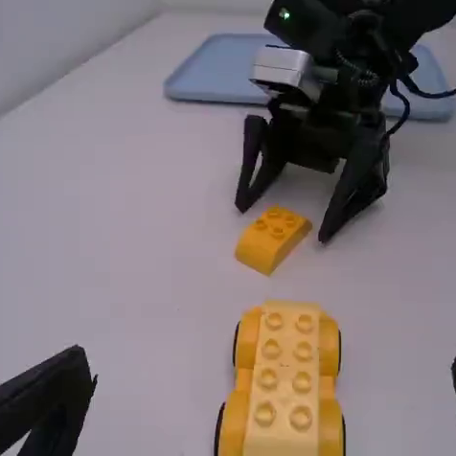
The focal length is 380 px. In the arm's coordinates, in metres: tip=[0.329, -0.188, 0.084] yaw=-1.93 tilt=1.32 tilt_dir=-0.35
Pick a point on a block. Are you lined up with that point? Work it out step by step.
Block: pixel (277, 233)
Where the gripper would land, going straight down: below the image
Offset right in the image ≈ -0.001 m
Offset up in the image ≈ 0.158 m
Image right, in the arm's axes = (cos(yaw), sin(yaw)) = (cos(-1.93), sin(-1.93)) = (-0.352, -0.936)
Image up, in the arm's axes = (-sin(yaw), cos(yaw)) = (0.936, -0.352)
Move = offset right × image right + offset up × image up = -0.001 × (-0.352, -0.936) + 0.158 × (0.936, -0.352) = (0.148, -0.055) m
New position = tip + move = (0.329, -0.188) + (0.148, -0.055) = (0.477, -0.243) m
Distance to move = √(0.148² + (-0.055)²) = 0.158 m
Lined up (within 0.02 m)? 0.158 ≥ 0.02, so no
